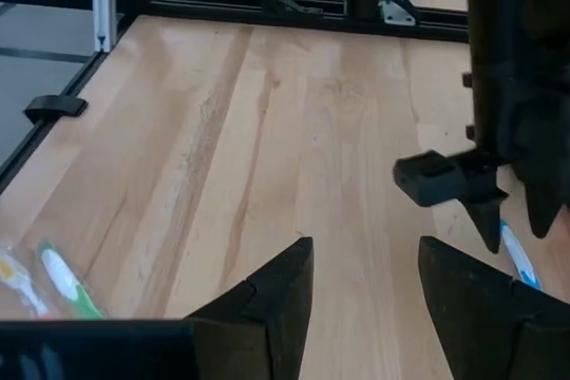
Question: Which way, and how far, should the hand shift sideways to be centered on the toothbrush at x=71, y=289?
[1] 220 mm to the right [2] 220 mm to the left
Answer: [2] 220 mm to the left

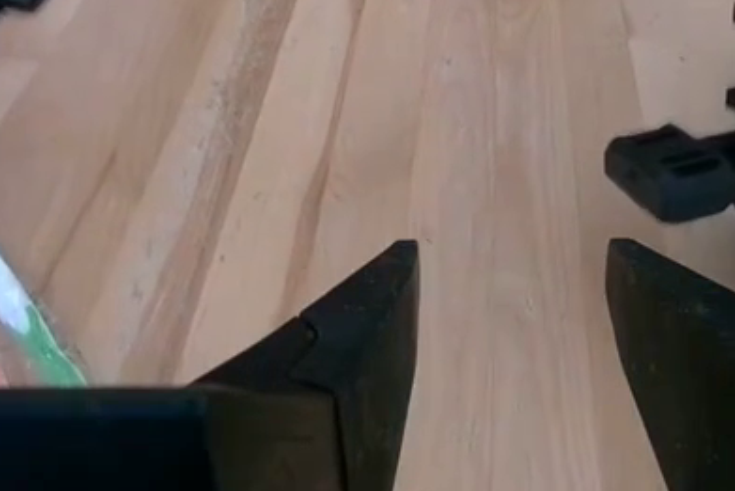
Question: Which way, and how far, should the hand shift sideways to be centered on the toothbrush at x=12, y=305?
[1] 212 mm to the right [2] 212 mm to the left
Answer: [2] 212 mm to the left

